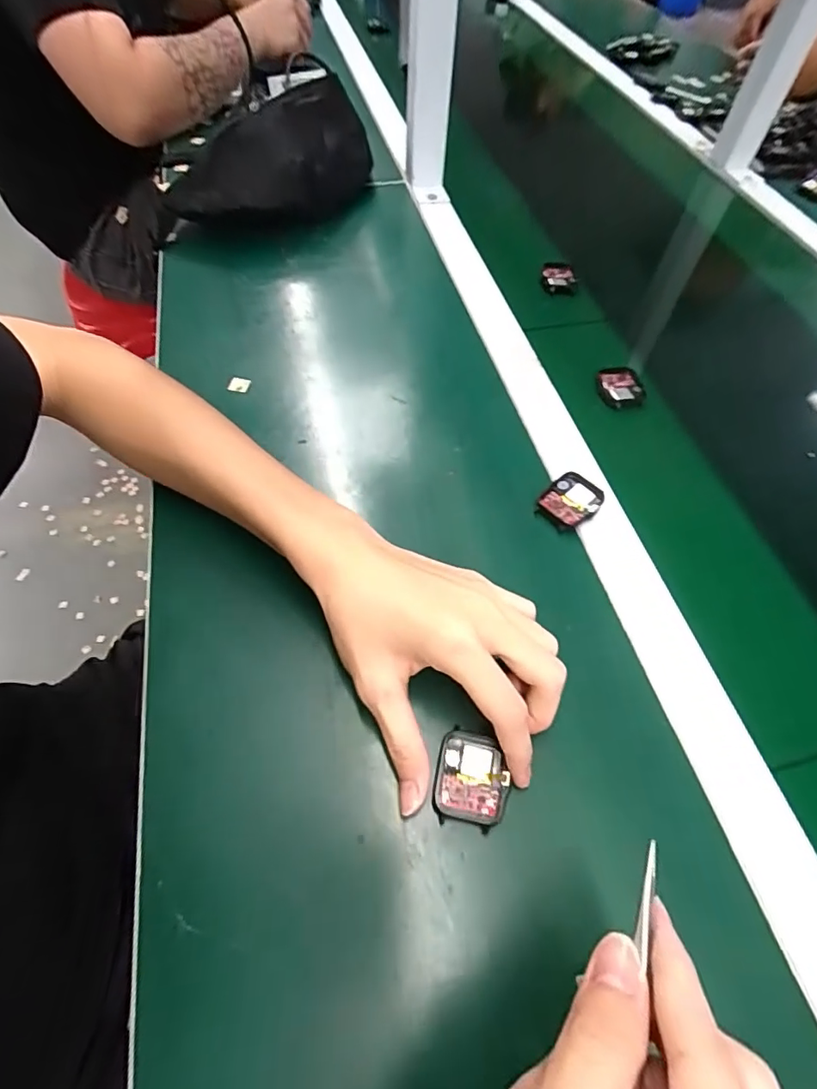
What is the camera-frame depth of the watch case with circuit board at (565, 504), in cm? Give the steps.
Opposite edges: (586, 479), (552, 524)
Real size parallel to the image plane: about 4.1 cm
Size in pixels = sqrt((586 - 552)^2 + (524 - 479)^2) = 56 px
Focal length: about 510 px
Distance from the camera = focal length * real size / size in pixels = 510 * 4.1 / 56 = 37.3 cm
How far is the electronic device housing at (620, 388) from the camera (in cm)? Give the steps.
Opposite edges: (596, 388), (644, 388)
Real size parallel to the image plane: about 4.2 cm
Size in pixels = 644 - 596 = 48 px
Distance from the camera = focal length * real size / size in pixels = 510 * 4.2 / 48 = 44.6 cm
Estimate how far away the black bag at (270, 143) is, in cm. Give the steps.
Opposite edges: (172, 214), (363, 125)
Real size parallel to the image plane: about 24.1 cm
Size in pixels = sqrt((363 - 172)^2 + (214 - 125)^2) = 211 px
Distance from the camera = focal length * real size / size in pixels = 510 * 24.1 / 211 = 58.3 cm
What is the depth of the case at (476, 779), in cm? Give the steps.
Opposite edges: (483, 736), (464, 822)
Real size parallel to the image plane: about 4.8 cm
Size in pixels = sqrt((483 - 464)^2 + (822 - 736)^2) = 88 px
Distance from the camera = focal length * real size / size in pixels = 510 * 4.8 / 88 = 27.8 cm
